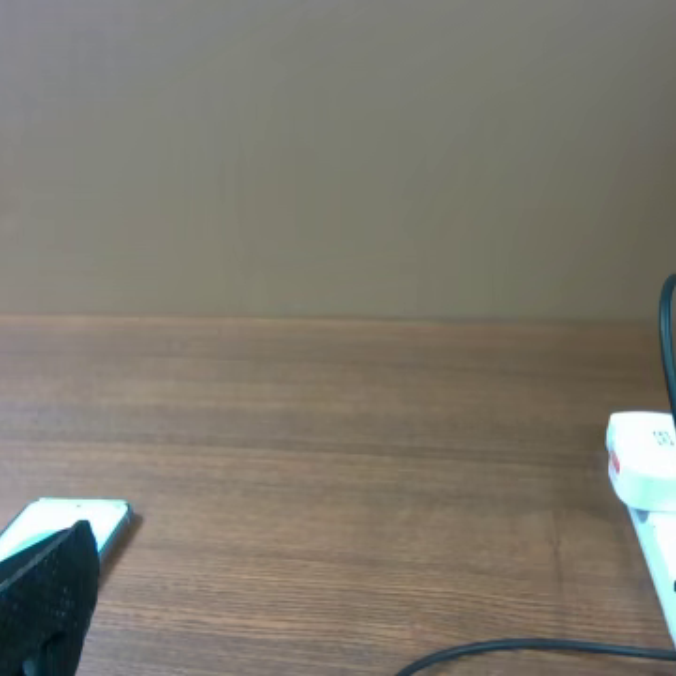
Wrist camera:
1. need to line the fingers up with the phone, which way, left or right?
Left.
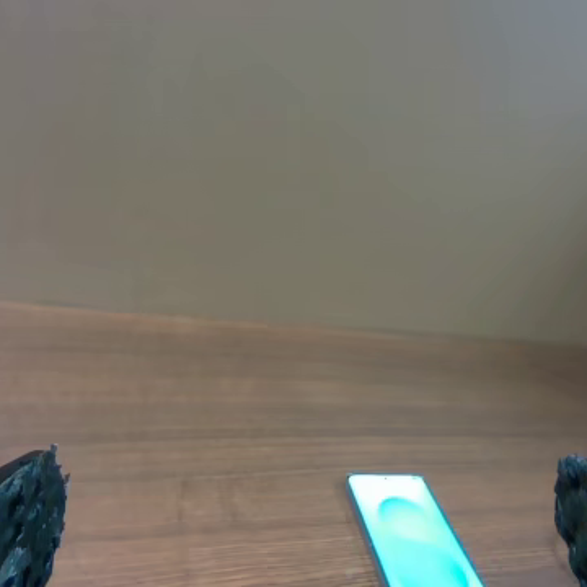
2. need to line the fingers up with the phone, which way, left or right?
Right.
